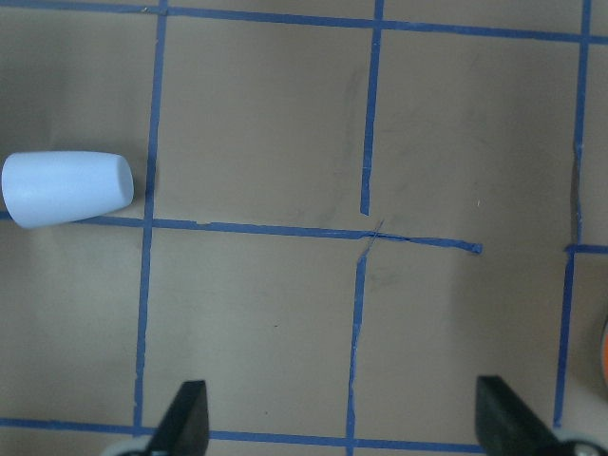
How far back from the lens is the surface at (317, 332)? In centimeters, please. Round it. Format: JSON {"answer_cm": 51}
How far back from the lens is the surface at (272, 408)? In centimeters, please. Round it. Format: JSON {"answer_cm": 51}
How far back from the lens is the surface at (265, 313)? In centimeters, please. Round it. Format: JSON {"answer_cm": 50}
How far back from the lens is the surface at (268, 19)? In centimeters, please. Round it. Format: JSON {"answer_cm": 49}
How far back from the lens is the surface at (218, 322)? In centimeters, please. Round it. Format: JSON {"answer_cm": 50}
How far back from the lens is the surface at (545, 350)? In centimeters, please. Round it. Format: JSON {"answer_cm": 51}
